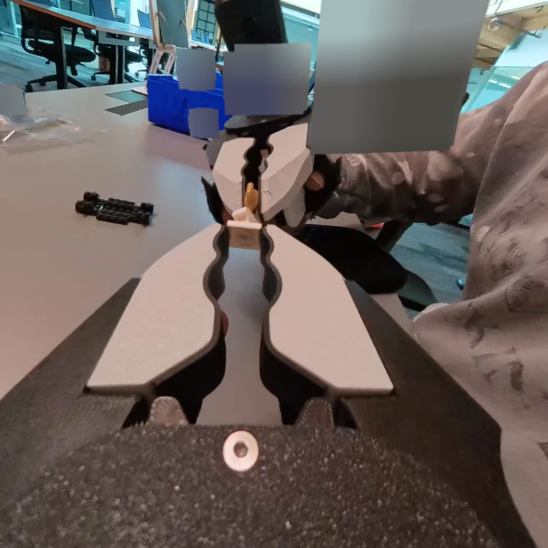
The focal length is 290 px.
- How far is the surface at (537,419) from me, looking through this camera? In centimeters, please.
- 20.0 cm
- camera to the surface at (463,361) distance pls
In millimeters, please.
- 254 mm
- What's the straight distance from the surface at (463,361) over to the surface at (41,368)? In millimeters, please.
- 281 mm
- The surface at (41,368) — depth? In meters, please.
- 0.062 m
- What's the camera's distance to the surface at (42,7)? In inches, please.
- 78.9 in
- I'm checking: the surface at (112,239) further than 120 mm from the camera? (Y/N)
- Y
